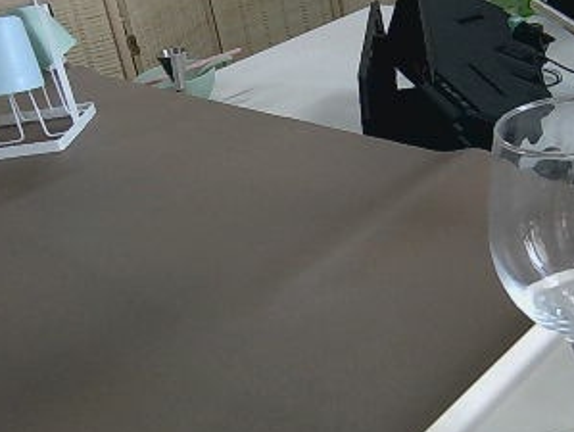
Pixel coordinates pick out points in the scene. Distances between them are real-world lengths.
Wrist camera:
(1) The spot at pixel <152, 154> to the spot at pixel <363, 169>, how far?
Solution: 10.7 inches
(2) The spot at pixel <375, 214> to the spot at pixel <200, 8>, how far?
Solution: 63.3 inches
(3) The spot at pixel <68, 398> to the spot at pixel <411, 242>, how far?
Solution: 11.2 inches
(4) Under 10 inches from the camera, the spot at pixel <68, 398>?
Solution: No
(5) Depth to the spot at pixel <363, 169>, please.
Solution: 33.4 inches
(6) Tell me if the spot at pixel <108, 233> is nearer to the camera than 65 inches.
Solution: Yes
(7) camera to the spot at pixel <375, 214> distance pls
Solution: 30.0 inches
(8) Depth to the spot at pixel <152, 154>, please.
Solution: 39.4 inches
